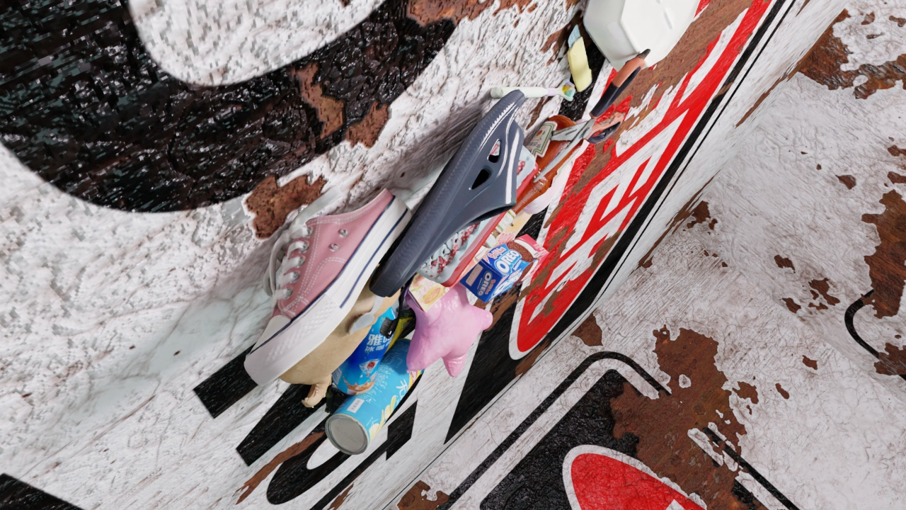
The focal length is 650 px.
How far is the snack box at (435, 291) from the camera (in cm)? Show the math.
Opposite edges: (409, 285), (490, 250)
Real span across the line of sight ≈ 12.5 cm
Apparent span = √((490 - 409)² + (285 - 250)²) = 88 px
Distance from the camera = focal length · real span / apparent span = 650 · 12.5 / 88 = 92.3 cm
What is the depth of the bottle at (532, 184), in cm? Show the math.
Opposite edges: (552, 116), (497, 244)
Real span across the line of sight ≈ 19.0 cm
Apparent span = √((552 - 497)² + (244 - 116)²) = 139 px
Distance from the camera = focal length · real span / apparent span = 650 · 19.0 / 139 = 88.8 cm
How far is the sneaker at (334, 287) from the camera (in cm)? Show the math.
Opposite edges: (383, 190), (256, 383)
Real span across the line of sight ≈ 21.3 cm
Apparent span = √((383 - 256)² + (383 - 190)²) = 231 px
Distance from the camera = focal length · real span / apparent span = 650 · 21.3 / 231 = 59.9 cm
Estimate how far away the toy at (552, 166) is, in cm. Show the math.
Opposite edges: (569, 120), (522, 212)
Real span across the line of sight ≈ 15.5 cm
Apparent span = √((569 - 522)² + (212 - 120)²) = 103 px
Distance from the camera = focal length · real span / apparent span = 650 · 15.5 / 103 = 97.8 cm
